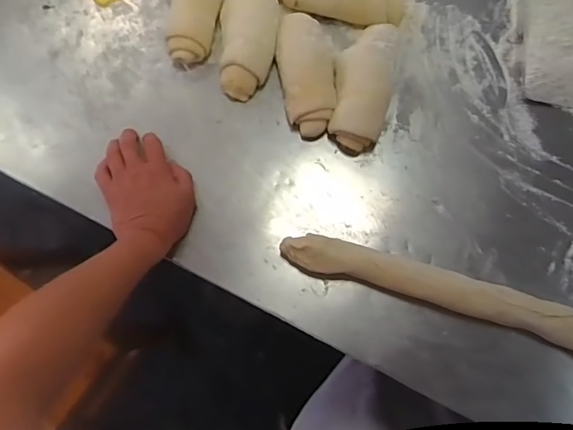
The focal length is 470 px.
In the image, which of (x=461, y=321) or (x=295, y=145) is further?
(x=295, y=145)

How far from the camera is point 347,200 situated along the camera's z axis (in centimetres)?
59.8

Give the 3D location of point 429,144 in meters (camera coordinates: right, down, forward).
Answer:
(0.194, -0.095, 0.619)

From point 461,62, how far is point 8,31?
66.4cm

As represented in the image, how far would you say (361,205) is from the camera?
59.6 centimetres

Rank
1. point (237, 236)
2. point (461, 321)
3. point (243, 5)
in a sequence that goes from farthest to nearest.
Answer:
1. point (243, 5)
2. point (237, 236)
3. point (461, 321)

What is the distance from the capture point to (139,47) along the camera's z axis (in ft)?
2.259

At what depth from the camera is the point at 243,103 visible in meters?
0.652

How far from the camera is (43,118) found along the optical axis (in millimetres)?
655

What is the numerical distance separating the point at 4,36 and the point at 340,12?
0.491 m

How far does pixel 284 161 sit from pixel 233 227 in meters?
0.111

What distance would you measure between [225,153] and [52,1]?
366mm

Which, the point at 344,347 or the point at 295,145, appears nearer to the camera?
the point at 344,347

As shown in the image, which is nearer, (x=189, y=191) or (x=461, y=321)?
(x=461, y=321)

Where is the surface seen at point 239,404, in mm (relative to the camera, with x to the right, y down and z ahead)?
(-131, 528, 1309)

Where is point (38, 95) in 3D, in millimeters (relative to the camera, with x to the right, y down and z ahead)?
(-342, -166, 669)

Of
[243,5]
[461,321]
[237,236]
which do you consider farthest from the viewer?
[243,5]

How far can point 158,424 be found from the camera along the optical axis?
48.89 inches

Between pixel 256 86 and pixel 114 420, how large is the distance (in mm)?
955

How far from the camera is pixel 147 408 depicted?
4.051 ft

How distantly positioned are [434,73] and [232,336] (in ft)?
2.975

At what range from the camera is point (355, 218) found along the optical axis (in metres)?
0.589

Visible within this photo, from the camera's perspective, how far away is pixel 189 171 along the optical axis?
0.620 m
